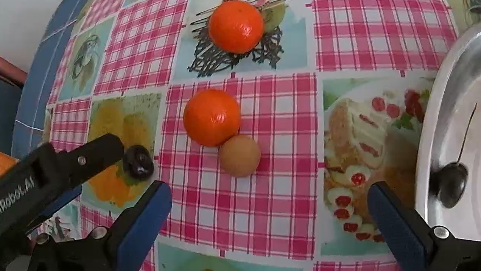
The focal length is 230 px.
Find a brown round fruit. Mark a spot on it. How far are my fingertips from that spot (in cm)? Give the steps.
Where the fingertips would meet: at (270, 180), depth ≈ 12.9 cm
Brown round fruit: at (240, 155), depth ≈ 13.2 cm
Forward = object depth − fingertip depth = 13.2 − 12.9 = 0.3 cm
Right of the fingertips ≈ -1.7 cm
Down from the fingertips ≈ -1.4 cm
Total distance = √(forward² + right² + down²) = √(0.3² + (-1.7)² + (-1.4)²) = 2.2 cm
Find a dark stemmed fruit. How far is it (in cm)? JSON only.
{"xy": [453, 184], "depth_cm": 9.4}
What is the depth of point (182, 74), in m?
0.18
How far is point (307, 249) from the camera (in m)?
0.12
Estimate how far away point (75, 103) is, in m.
0.22
